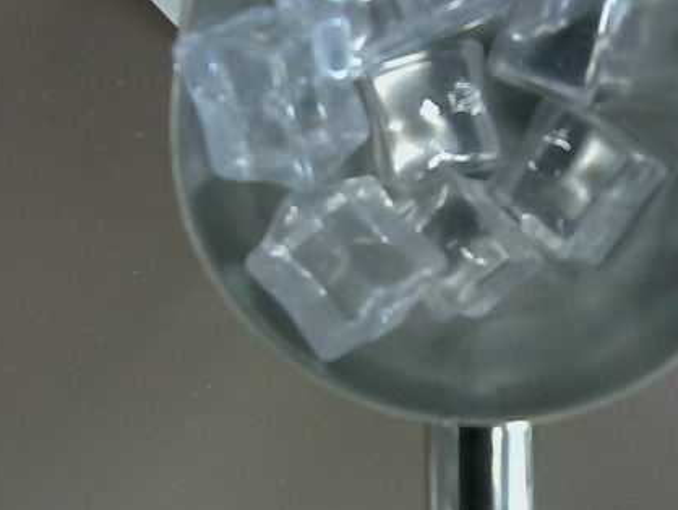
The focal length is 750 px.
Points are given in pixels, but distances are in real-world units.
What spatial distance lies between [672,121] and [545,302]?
73 mm

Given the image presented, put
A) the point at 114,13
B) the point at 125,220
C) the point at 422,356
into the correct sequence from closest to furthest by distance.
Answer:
the point at 422,356, the point at 114,13, the point at 125,220

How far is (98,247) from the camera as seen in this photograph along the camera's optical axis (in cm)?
34.2

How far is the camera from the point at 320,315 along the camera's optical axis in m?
0.155

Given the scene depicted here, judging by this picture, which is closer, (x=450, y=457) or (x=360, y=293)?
(x=450, y=457)

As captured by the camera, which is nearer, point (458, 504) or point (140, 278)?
point (458, 504)

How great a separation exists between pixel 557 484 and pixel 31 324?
25.8cm

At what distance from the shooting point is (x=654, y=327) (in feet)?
0.707

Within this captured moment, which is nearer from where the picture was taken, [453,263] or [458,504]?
[458,504]

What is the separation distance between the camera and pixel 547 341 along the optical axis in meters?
0.172

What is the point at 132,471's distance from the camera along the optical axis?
37.7 cm

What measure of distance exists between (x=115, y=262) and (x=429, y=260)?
0.219m

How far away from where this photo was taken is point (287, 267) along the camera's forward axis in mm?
156

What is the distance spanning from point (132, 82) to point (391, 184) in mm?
189

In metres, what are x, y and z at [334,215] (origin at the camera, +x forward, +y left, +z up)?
(0.158, 0.001, 0.008)

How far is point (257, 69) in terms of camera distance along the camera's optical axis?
163mm

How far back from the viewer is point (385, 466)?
0.360 metres

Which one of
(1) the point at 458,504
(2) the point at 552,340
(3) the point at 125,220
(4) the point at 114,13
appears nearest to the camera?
(1) the point at 458,504

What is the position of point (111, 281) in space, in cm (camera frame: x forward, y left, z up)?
(34.7, 10.2, -1.2)

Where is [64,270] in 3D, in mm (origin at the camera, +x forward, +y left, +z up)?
(347, 122, -7)

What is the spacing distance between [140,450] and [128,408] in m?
0.023

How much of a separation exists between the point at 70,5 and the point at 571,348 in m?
0.241

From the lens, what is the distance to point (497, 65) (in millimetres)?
170
